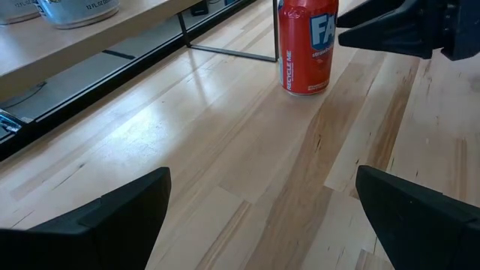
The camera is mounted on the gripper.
Tell me how to nudge the arm so it's aiming right at the red canned beverage at pixel [307, 16]. Round it. Reply in plain English.
=> Move the gripper 6 cm right and 9 cm up.
how do i move the hand so it points straight at the can at pixel [69, 14], left/right and up/down
Round it. Reply in plain English.
=> Roughly 13 cm left and 8 cm up.
How far is it, along the gripper's heading, from the fingertips to the red canned beverage at pixel [307, 16]? Round it. Reply in plain English.
=> I'd say 19 cm.
